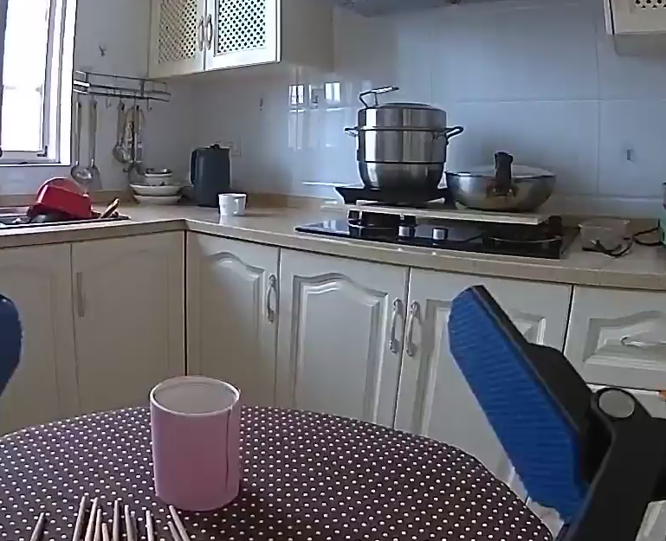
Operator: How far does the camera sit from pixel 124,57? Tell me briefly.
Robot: It's 212 centimeters away.
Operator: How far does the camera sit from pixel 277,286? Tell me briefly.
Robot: It's 168 centimeters away.
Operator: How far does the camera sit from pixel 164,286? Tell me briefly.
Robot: It's 179 centimeters away.
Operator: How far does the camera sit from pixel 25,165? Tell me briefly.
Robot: It's 185 centimeters away.
